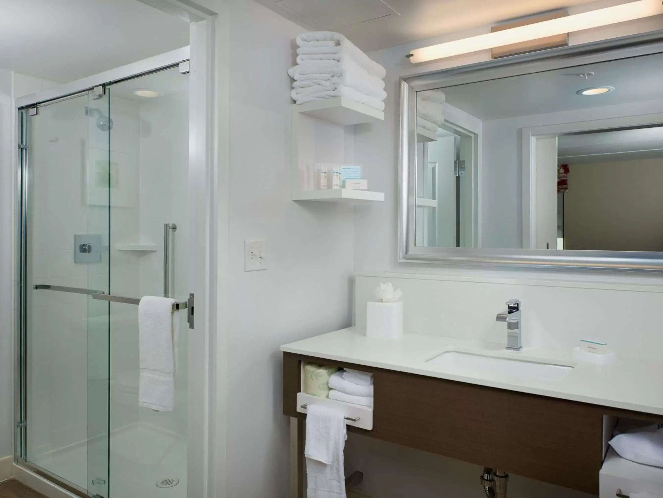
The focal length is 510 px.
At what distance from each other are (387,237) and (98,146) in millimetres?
1392

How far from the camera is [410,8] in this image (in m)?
1.85

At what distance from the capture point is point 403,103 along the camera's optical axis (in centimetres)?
221

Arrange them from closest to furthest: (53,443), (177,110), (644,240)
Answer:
1. (644,240)
2. (177,110)
3. (53,443)

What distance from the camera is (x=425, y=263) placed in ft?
7.20

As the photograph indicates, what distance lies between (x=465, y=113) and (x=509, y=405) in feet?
3.95

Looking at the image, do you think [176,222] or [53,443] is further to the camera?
[53,443]

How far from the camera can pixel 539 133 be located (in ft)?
6.28

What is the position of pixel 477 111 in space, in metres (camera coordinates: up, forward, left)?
(0.56, 2.06, -0.59)

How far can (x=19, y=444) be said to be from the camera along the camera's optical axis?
8.56 ft

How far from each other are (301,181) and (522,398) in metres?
1.15

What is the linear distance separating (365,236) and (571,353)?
3.29 feet

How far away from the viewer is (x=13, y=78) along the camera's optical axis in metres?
2.63

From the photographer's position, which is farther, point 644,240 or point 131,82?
point 131,82

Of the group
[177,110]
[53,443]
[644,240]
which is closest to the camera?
[644,240]

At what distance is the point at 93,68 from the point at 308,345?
1.85 meters

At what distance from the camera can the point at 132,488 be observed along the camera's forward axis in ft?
7.26

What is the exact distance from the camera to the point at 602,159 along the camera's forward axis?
1.77 m

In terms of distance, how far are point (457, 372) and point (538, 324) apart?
544mm

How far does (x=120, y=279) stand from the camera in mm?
2239

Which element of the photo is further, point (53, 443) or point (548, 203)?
point (53, 443)

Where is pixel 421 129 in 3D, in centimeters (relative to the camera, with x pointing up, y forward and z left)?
(52, 220, -39)

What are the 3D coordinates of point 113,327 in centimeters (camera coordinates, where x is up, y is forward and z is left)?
(-36, 231, 99)
